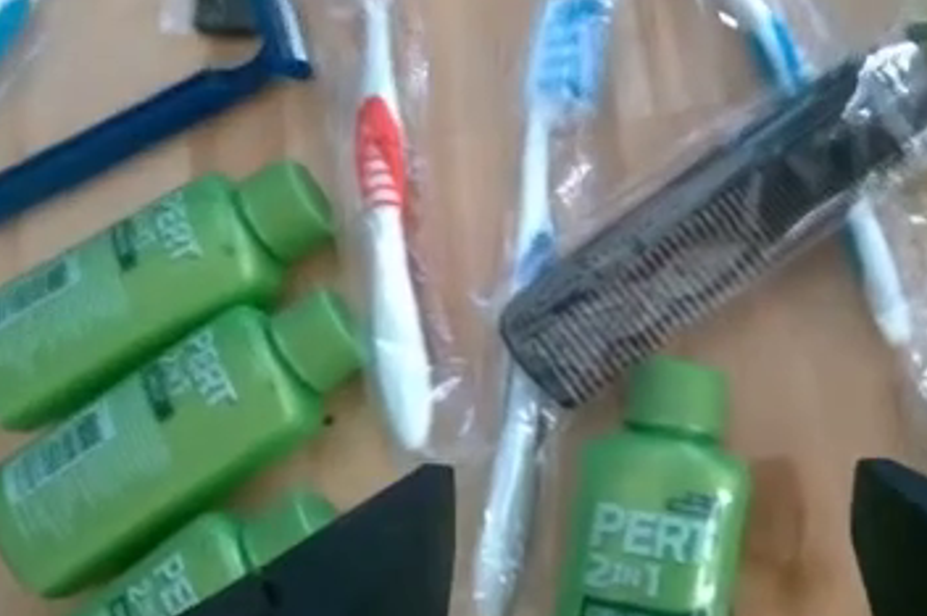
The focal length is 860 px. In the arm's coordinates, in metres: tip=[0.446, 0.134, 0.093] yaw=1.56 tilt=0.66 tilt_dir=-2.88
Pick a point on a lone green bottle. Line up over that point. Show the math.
Lone green bottle: at (638, 569)
Where the gripper would land: (708, 528)
Error right in the picture: about -0.014 m
Error up in the picture: about -0.008 m
Picture right, in the arm's axes = (cos(yaw), sin(yaw)) = (cos(1.56), sin(1.56)) = (0.011, 1.000)
Picture up, in the arm's axes = (-sin(yaw), cos(yaw)) = (-1.000, 0.011)
Move = error right * picture right + error up * picture up = -0.014 * (0.011, 1.000) + (-0.008) * (-1.000, 0.011) = (0.008, -0.014) m
Target = tip + move = (0.446, 0.134) + (0.008, -0.014) = (0.454, 0.120) m
Distance to move = sqrt(0.008^2 + (-0.014)^2) = 0.016 m
Lined up before moving (within 0.02 m)? 0.016 < 0.02, so yes
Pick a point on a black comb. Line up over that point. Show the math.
Black comb: at (757, 188)
Where the gripper would land: (708, 528)
Error right in the picture: about 0.013 m
Error up in the picture: about 0.077 m
Picture right, in the arm's axes = (cos(yaw), sin(yaw)) = (cos(1.56), sin(1.56)) = (0.011, 1.000)
Picture up, in the arm's axes = (-sin(yaw), cos(yaw)) = (-1.000, 0.011)
Move = error right * picture right + error up * picture up = 0.013 * (0.011, 1.000) + 0.077 * (-1.000, 0.011) = (-0.077, 0.014) m
Target = tip + move = (0.446, 0.134) + (-0.077, 0.014) = (0.369, 0.148) m
Distance to move = sqrt((-0.077)^2 + 0.014^2) = 0.078 m
Lined up before moving (within 0.02 m)? 0.078 >= 0.02, so no
